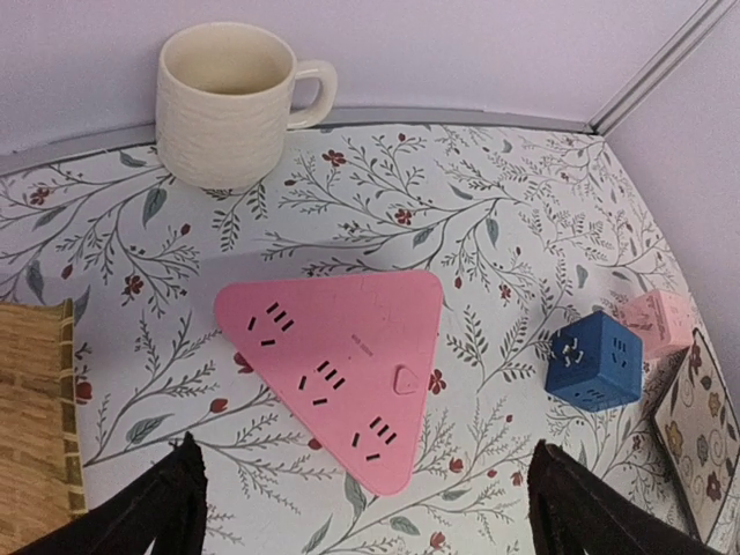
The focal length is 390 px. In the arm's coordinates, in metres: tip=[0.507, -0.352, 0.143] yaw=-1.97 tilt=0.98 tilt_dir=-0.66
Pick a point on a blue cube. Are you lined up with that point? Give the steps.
Blue cube: pixel (594, 372)
Where the gripper would land if lowered vertically: (285, 466)
Gap right in the image ≈ 0.204 m
Gap up in the image ≈ 0.052 m
Image right, in the arm's axes = (cos(yaw), sin(yaw)) = (cos(-1.97), sin(-1.97)) = (-0.389, -0.921)
Image up, in the arm's axes = (-sin(yaw), cos(yaw)) = (0.921, -0.389)
Move = gap right × image right + gap up × image up = 0.204 × (-0.389, -0.921) + 0.052 × (0.921, -0.389) = (-0.031, -0.208) m
Goal = tip + move = (0.507, -0.352) + (-0.031, -0.208) = (0.476, -0.560) m
Length of the move = √((-0.031)² + (-0.208)²) = 0.210 m
Lined up (within 0.02 m)? 0.210 ≥ 0.02, so no
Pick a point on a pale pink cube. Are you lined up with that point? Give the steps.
Pale pink cube: pixel (659, 315)
Where the gripper would land if lowered vertically: (285, 466)
Gap right in the image ≈ 0.336 m
Gap up in the image ≈ 0.110 m
Image right, in the arm's axes = (cos(yaw), sin(yaw)) = (cos(-1.97), sin(-1.97)) = (-0.389, -0.921)
Image up, in the arm's axes = (-sin(yaw), cos(yaw)) = (0.921, -0.389)
Move = gap right × image right + gap up × image up = 0.336 × (-0.389, -0.921) + 0.110 × (0.921, -0.389) = (-0.029, -0.352) m
Goal = tip + move = (0.507, -0.352) + (-0.029, -0.352) = (0.478, -0.704) m
Length of the move = √((-0.029)² + (-0.352)²) = 0.353 m
Lined up (within 0.02 m)? 0.353 ≥ 0.02, so no
